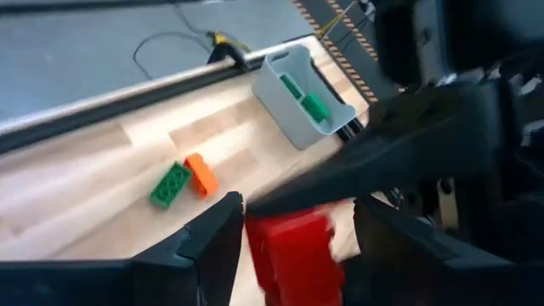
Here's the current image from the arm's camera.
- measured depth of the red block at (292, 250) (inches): 3.5
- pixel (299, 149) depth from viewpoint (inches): 22.2
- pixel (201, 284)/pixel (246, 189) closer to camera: pixel (201, 284)
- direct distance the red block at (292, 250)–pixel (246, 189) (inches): 15.2
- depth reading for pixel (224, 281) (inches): 3.2
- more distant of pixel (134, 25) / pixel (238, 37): pixel (238, 37)
